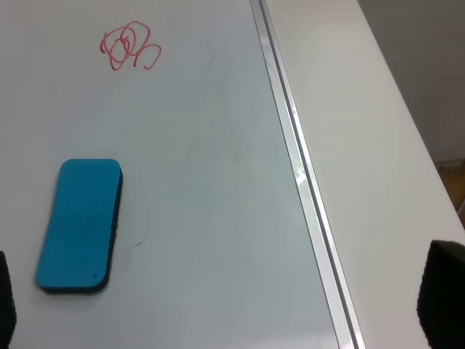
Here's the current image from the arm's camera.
> Checking: how far is the white table at (367, 135) from my camera right now? If something is missing from the image, reply none.
Maybe 478 millimeters.
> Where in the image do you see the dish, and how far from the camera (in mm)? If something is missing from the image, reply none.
none
> Find the board and give the pixel. If something is missing from the image, reply none.
(214, 177)
> Let's figure out how wide the eraser is. If something is missing from the image, reply none.
The eraser: about 57 millimeters.
